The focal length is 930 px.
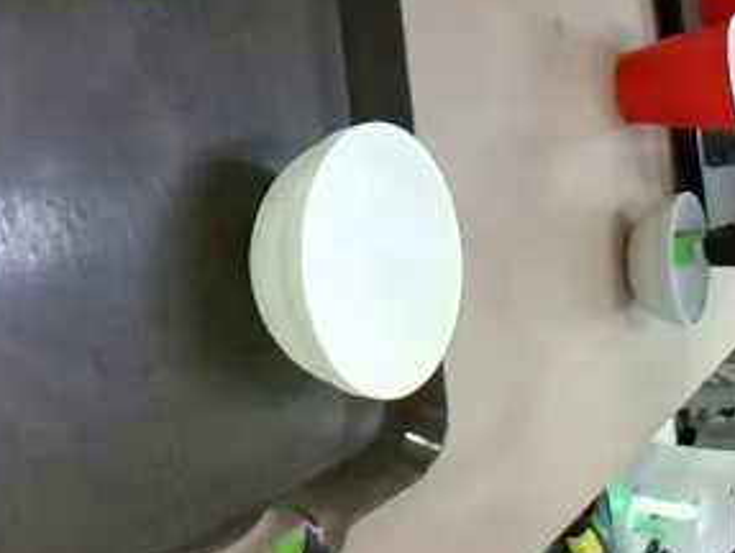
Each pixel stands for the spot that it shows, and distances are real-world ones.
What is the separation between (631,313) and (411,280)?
1.301ft

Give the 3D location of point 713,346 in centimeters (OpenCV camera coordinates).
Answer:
(36.1, 7.8, 92.8)

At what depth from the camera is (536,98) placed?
2.030 ft

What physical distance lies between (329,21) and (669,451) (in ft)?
2.84

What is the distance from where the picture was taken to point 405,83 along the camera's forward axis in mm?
445

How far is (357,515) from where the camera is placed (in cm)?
41.2

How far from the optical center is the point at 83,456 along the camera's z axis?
1.086 feet

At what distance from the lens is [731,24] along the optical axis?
64.6 cm

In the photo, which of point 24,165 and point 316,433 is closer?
point 24,165

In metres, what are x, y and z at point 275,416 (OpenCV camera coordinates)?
(-0.042, 0.063, 0.417)

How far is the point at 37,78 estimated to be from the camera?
12.35 inches

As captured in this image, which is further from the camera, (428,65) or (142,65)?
(428,65)

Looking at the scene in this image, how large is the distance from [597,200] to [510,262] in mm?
150

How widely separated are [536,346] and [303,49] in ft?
0.88

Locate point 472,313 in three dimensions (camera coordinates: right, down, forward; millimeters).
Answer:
(61, 22, 539)

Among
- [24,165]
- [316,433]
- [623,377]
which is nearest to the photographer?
[24,165]

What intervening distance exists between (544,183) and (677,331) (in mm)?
290

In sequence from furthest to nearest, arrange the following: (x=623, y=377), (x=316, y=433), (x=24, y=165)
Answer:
(x=623, y=377), (x=316, y=433), (x=24, y=165)

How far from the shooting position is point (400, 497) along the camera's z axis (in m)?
0.48

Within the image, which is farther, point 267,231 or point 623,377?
point 623,377

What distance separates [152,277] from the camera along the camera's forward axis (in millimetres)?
360

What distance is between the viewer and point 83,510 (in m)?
0.33

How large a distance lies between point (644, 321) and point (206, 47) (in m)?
0.51
